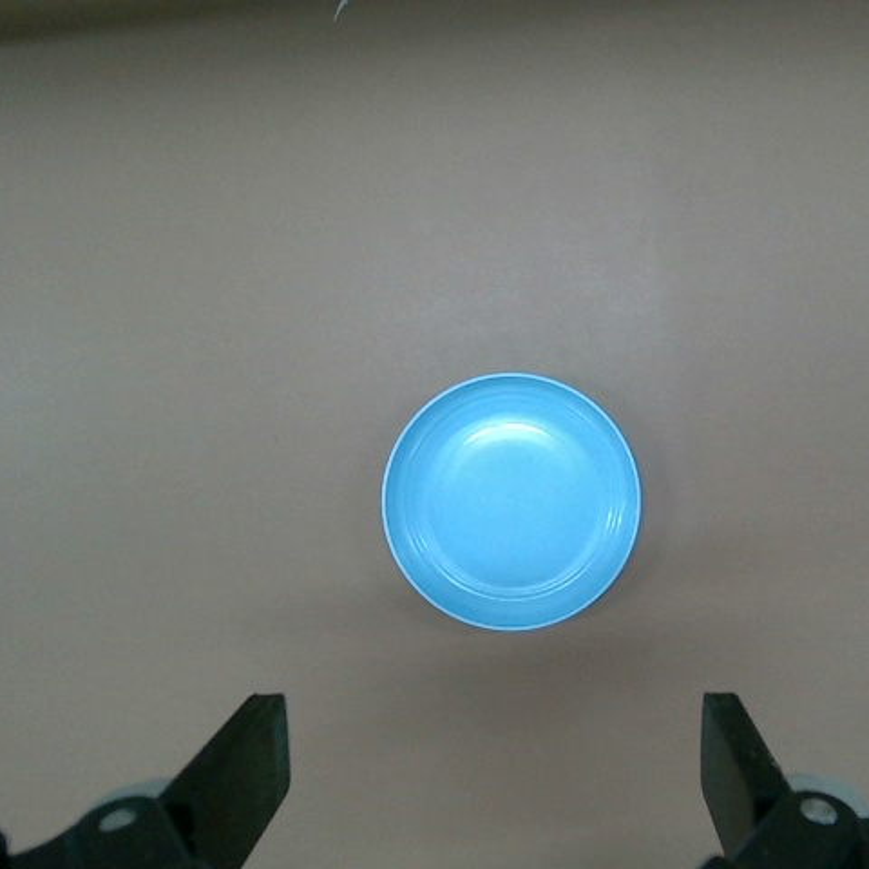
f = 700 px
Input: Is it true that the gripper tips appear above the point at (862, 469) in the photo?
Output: No.
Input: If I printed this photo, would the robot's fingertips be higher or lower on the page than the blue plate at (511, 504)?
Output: Lower.
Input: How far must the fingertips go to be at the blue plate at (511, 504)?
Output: 39.1cm.
